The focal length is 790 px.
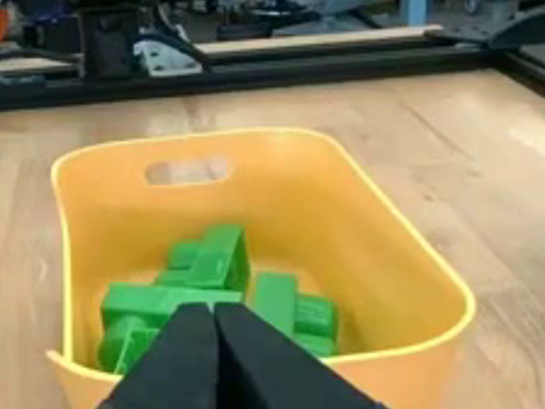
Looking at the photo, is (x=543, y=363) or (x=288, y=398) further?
(x=543, y=363)

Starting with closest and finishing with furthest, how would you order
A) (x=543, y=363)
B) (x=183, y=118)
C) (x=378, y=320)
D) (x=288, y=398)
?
(x=288, y=398), (x=378, y=320), (x=543, y=363), (x=183, y=118)

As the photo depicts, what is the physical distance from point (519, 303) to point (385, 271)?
0.111 meters

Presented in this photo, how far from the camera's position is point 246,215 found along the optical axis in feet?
1.399

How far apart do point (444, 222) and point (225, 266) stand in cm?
17.7

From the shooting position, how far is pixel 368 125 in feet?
2.126

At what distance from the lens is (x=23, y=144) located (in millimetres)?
614

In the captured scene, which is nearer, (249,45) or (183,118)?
(183,118)

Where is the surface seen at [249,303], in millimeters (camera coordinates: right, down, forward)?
(-12, 44, 352)

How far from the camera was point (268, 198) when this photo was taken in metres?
0.424

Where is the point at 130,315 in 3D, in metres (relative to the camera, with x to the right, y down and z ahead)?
(-0.059, 0.045, 0.316)

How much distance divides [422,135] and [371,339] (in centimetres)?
30.5

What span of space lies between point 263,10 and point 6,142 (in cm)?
339.3

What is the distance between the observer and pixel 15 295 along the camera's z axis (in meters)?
0.412

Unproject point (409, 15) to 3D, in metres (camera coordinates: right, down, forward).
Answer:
(0.475, -0.679, 2.943)

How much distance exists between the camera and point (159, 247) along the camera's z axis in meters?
0.422

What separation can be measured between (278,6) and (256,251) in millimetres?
3566

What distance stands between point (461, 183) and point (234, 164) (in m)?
0.194

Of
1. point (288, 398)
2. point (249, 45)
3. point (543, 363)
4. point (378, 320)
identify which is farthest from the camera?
point (249, 45)

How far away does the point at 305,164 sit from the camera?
0.413 m

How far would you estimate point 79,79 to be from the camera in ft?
2.367

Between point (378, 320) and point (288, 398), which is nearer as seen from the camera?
point (288, 398)

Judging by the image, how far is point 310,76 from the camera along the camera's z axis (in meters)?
0.750
